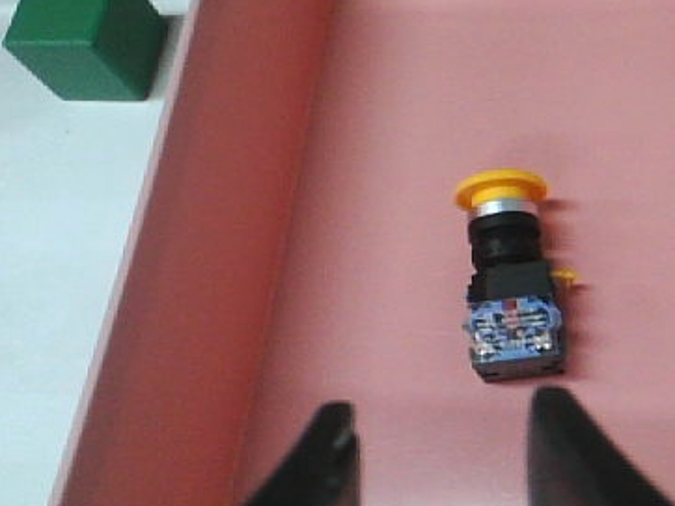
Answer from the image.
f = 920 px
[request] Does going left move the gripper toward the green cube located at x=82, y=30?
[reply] Yes
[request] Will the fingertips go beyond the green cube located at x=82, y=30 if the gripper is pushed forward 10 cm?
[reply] No
